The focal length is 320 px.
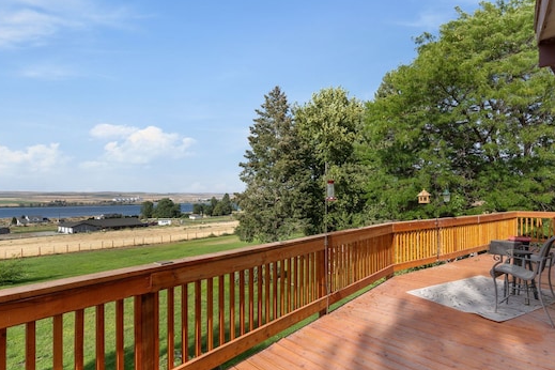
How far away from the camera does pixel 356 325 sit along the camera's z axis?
3.41 meters

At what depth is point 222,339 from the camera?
2.67 meters

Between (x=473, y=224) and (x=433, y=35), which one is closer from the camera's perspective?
(x=473, y=224)

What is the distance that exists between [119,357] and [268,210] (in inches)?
619

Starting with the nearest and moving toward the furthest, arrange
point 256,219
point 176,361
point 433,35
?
point 176,361 → point 433,35 → point 256,219

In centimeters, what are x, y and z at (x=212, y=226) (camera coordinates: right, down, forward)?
(-1012, 646, 5102)

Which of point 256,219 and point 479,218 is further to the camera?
point 256,219

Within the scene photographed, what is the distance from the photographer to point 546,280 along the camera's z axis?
196 inches

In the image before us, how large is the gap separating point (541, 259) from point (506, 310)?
780mm

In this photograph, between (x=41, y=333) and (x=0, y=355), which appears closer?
(x=0, y=355)

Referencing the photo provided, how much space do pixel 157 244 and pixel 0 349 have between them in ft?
123

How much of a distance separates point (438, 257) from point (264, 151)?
13574mm

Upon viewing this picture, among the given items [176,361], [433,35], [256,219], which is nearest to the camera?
[176,361]

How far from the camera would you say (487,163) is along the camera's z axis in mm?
9798

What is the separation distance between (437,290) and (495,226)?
433 centimetres

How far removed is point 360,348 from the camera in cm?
288

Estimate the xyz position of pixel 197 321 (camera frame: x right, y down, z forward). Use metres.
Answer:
(-0.61, 1.04, 2.47)

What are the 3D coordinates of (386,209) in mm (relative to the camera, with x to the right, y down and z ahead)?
(3963, 868, 11441)

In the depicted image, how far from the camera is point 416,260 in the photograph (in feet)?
19.0

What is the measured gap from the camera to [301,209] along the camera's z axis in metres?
17.5

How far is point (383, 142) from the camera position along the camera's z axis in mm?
12762

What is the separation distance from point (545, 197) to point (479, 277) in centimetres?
539

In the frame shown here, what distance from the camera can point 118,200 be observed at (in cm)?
6625
